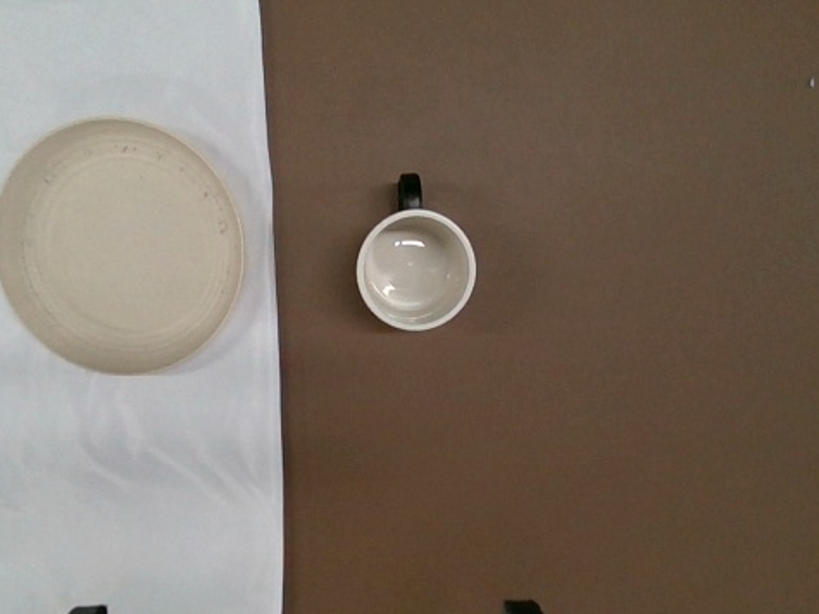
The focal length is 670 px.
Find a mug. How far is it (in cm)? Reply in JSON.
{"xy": [414, 271], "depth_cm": 60.5}
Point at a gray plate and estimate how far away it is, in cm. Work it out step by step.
Pixel: (121, 247)
Opposite edges: (19, 161), (216, 330)
Size in pixels = √((216 - 19)² + (330 - 161)²) = 260 px
Real size ≈ 22.9 cm
Depth = focal length × real size / size in pixels = 670 × 22.9 / 260 = 59.0 cm
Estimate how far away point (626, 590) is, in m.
0.67
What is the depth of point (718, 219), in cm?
59.6
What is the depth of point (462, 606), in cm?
68.0
